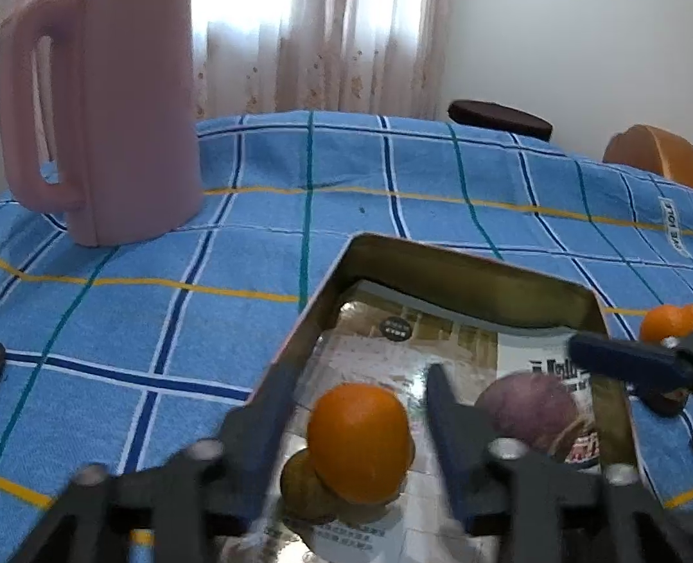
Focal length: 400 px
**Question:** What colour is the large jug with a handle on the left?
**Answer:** The jug is pink.

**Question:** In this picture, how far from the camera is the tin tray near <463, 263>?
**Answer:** 217 millimeters

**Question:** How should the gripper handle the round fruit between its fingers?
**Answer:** Grip it gently to avoid bruising

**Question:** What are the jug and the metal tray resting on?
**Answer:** A blue checked cloth

